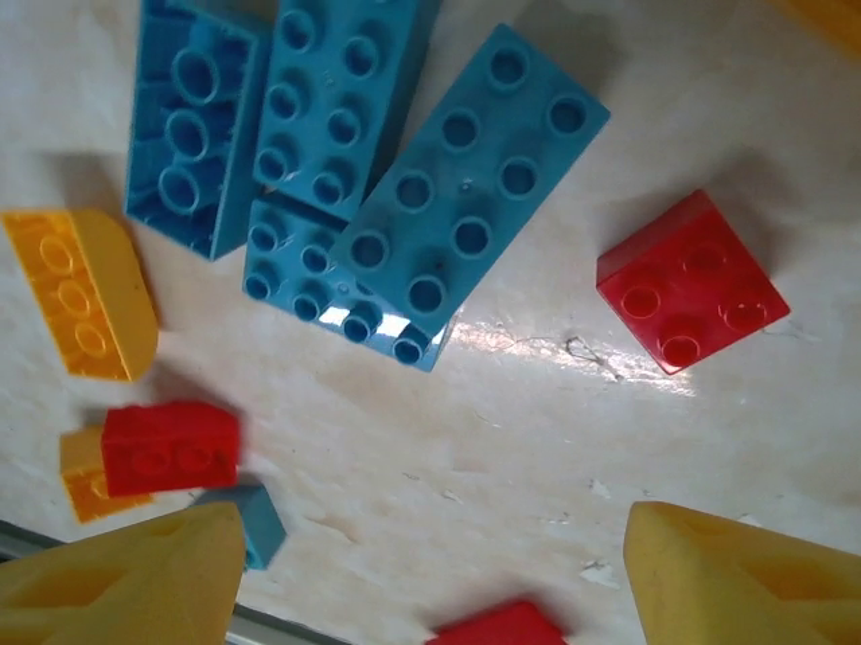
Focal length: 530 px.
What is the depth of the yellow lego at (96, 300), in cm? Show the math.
Actual span ≈ 6.2 cm
Edges: (57, 210), (132, 381)
Apparent span = √((132 − 57)² + (381 − 210)²) = 187 px
Depth = focal length × actual span ÷ apparent span = 530 × 6.2 ÷ 187 = 17.6 cm
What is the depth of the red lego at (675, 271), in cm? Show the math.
Actual span ≈ 3.5 cm
Edges: (644, 227), (726, 345)
Apparent span = √((726 − 644)² + (345 − 227)²) = 144 px
Depth = focal length × actual span ÷ apparent span = 530 × 3.5 ÷ 144 = 12.9 cm
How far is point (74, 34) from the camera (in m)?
0.160
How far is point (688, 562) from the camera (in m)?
0.073
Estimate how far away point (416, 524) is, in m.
0.216
